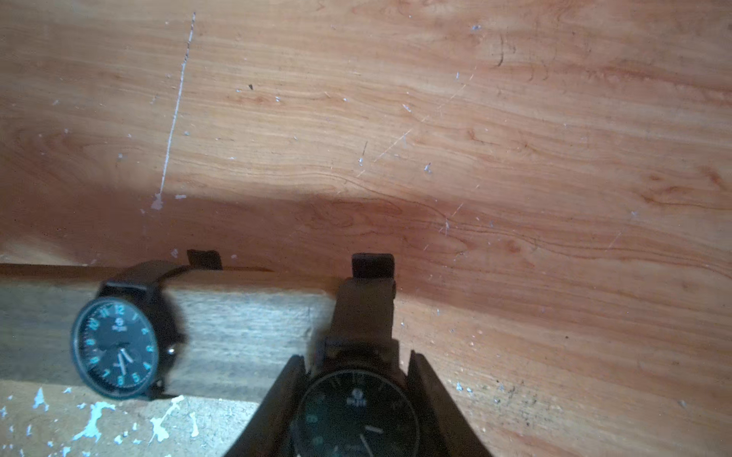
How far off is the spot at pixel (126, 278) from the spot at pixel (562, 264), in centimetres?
27.1cm.
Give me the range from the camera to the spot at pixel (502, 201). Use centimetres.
20.1cm.
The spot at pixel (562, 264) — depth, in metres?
0.193m.
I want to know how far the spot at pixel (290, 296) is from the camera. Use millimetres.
114mm.
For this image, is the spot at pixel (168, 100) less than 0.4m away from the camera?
Yep.
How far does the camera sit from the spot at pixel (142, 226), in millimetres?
233mm.
